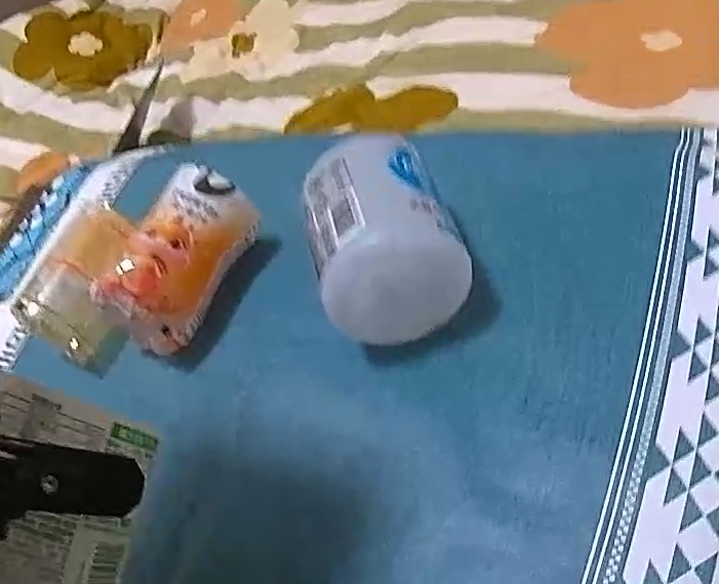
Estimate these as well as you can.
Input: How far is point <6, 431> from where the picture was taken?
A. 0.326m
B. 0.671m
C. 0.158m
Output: C
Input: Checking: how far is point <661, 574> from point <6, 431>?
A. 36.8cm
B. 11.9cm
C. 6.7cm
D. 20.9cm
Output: D
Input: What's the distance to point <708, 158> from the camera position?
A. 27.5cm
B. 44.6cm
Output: A
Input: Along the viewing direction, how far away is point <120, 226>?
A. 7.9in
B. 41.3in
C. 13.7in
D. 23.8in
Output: C
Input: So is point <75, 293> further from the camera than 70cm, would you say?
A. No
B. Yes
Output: A
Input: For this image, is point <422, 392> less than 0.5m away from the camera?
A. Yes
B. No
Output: A
